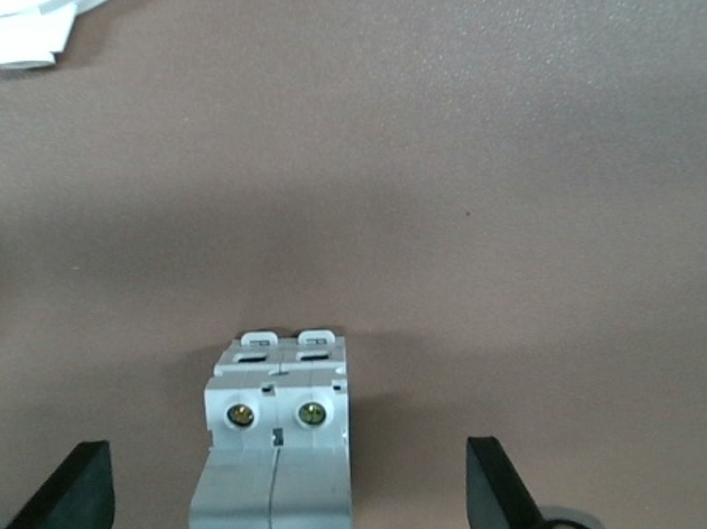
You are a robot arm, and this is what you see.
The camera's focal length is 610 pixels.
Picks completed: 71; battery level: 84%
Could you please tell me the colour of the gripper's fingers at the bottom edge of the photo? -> The gripper's fingers are black.
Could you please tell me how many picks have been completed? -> 71 picks.
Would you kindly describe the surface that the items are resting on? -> They are resting on a plain, smooth brownish surface.
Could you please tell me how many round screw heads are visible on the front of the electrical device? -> There are two round screw heads visible on it.
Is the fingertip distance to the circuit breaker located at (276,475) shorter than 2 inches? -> yes
